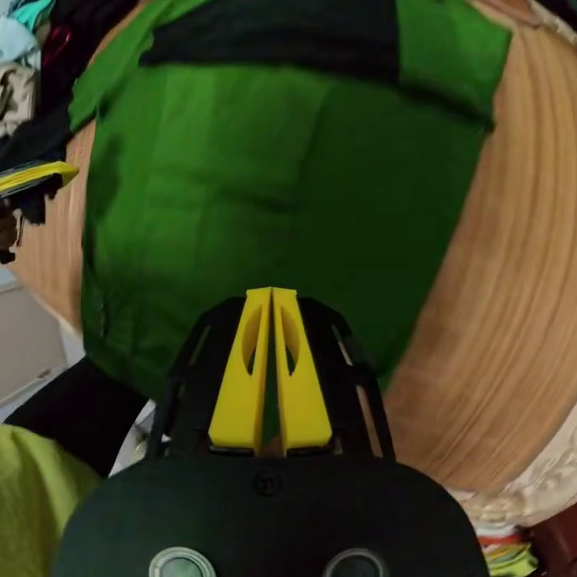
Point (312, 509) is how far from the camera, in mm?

37

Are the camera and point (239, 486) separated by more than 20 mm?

yes

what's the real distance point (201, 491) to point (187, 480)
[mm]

4

